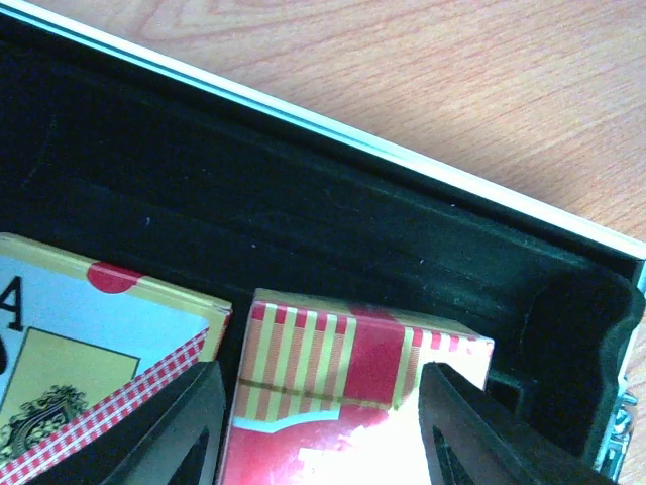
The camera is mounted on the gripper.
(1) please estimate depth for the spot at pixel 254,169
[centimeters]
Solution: 11.7 centimeters
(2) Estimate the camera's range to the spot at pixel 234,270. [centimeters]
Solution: 12.3 centimeters
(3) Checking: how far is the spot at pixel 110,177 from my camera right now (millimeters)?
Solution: 120 millimeters
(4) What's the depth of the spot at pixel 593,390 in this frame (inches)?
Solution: 4.5 inches
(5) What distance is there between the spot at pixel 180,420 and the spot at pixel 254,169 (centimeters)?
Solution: 7.2 centimeters
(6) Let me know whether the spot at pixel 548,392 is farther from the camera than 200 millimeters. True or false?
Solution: false
